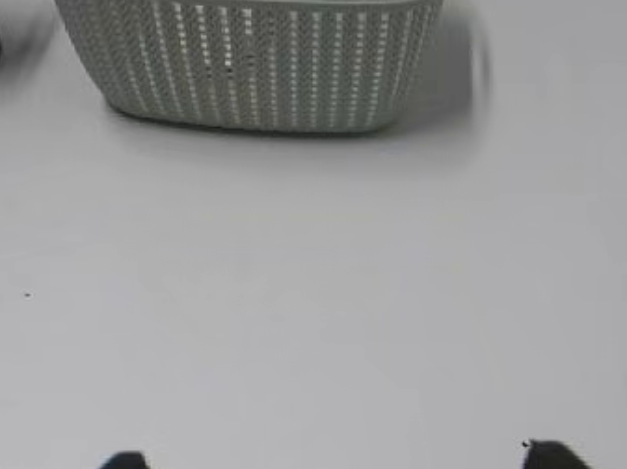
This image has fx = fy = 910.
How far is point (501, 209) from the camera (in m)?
0.47
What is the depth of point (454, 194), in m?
0.47
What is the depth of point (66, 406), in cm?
38.7
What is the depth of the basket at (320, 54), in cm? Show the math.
Physical size ≈ 18.2 cm
Edges: (66, 25), (434, 25)
Apparent size = 434 − 66 = 368 px
Distance from the camera = focal length × physical size / apparent size = 910 × 18.2 / 368 = 45.0 cm
